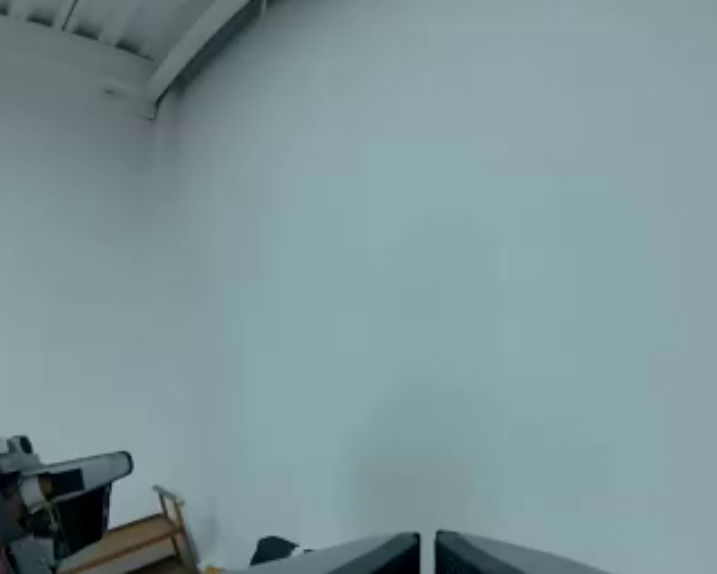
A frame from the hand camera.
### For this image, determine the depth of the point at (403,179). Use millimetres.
869

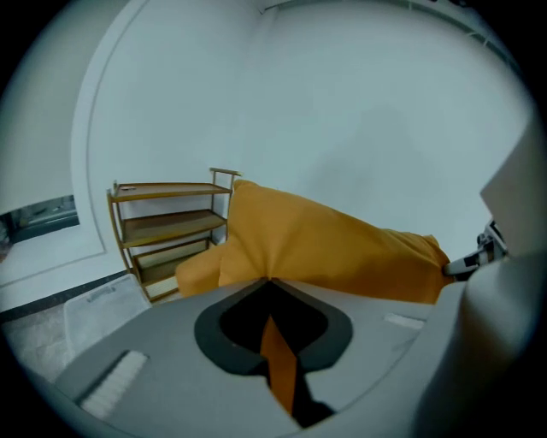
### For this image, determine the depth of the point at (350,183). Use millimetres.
633

